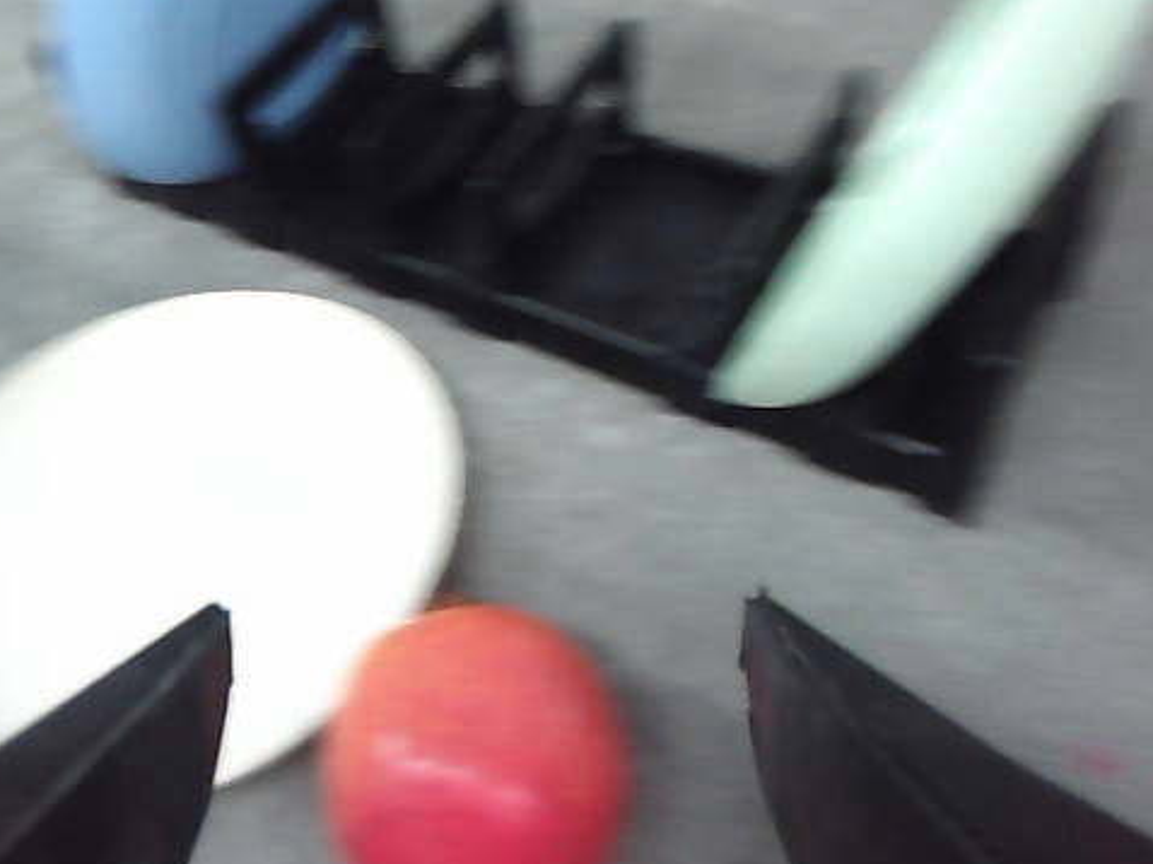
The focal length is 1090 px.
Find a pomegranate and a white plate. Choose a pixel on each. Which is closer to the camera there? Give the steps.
Pomegranate: pixel (478, 766), depth ≈ 25.2 cm
White plate: pixel (148, 527), depth ≈ 39.9 cm
Depths: 25.2 < 39.9
Answer: pomegranate
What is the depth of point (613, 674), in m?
0.33
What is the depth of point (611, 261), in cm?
43.2
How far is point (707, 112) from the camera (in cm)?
49.0
